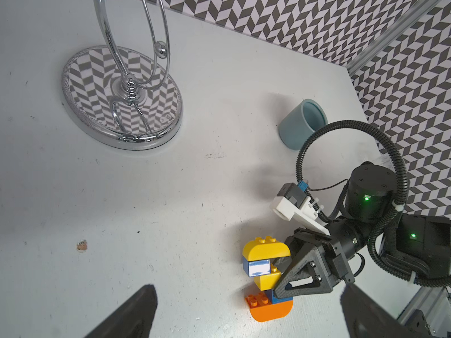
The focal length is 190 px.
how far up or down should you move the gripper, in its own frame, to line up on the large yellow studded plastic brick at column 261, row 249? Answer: down by 11.1 cm
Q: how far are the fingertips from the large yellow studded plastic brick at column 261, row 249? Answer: 17.5 cm
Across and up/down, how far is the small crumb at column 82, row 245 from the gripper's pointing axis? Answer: left by 17.6 cm; down by 7.2 cm
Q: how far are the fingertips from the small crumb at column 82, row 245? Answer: 21.4 cm
